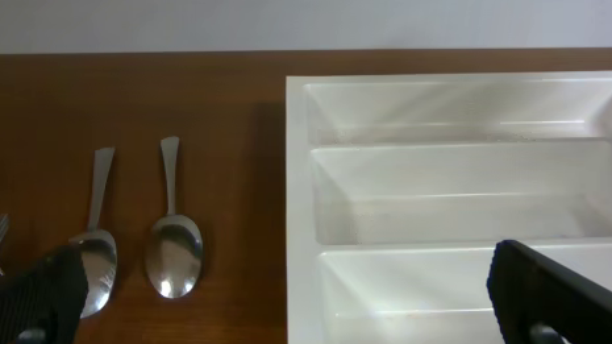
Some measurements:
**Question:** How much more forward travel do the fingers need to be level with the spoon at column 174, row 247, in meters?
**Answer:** 0.16

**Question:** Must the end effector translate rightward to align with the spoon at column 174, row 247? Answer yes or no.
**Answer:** no

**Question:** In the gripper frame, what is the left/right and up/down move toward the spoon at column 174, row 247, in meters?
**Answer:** left by 0.08; down by 0.14

